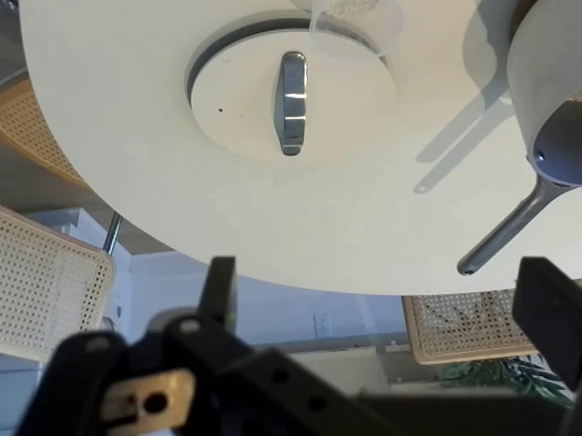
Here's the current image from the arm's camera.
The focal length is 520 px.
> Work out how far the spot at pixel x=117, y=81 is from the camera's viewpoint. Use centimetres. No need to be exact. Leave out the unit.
50
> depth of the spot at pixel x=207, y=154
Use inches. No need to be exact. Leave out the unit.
24
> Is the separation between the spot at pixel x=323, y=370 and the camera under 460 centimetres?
yes
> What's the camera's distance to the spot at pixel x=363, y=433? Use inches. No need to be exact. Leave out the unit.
3
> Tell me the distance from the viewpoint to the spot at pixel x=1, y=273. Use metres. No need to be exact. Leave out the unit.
1.03
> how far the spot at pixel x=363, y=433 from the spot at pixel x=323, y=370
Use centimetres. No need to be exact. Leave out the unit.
241
